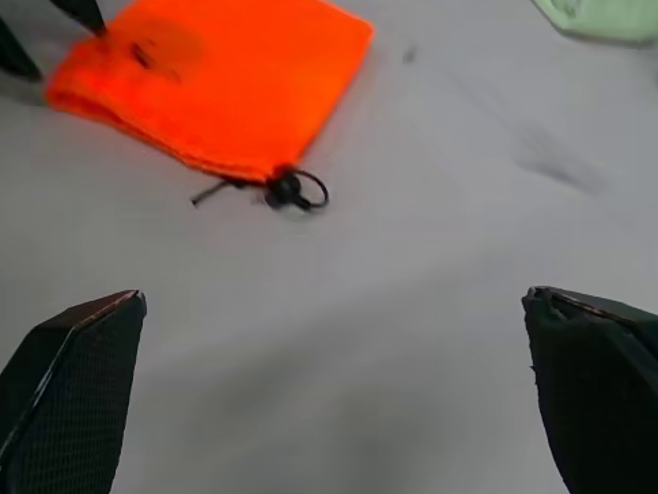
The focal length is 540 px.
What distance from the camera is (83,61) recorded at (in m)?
0.27

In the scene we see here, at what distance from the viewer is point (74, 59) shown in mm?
273

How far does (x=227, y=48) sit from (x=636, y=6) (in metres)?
0.41

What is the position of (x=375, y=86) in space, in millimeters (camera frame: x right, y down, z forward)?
(32, -110, 374)

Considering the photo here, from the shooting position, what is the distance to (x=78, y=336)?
70mm

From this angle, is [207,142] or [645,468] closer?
[645,468]

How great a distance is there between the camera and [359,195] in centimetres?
29.8

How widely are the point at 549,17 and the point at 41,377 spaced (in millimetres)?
577

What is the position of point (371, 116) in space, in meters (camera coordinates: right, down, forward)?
(0.027, -0.084, 0.350)

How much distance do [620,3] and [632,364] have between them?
0.56 meters

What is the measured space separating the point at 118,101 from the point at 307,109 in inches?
4.16

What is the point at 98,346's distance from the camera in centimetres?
7.5

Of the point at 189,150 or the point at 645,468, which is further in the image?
the point at 189,150

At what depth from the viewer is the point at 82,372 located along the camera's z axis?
0.07 meters

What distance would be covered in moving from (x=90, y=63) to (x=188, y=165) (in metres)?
0.08

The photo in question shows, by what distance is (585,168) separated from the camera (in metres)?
0.38

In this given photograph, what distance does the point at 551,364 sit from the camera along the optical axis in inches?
3.54

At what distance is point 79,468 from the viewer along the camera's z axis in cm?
6.7

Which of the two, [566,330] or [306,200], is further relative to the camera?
[306,200]

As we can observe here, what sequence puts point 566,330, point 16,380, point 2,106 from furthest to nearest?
point 2,106 > point 566,330 > point 16,380

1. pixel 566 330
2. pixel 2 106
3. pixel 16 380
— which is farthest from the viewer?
pixel 2 106

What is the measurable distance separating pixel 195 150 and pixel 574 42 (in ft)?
1.35

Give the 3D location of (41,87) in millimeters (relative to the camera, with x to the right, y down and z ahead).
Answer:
(-155, -86, 277)
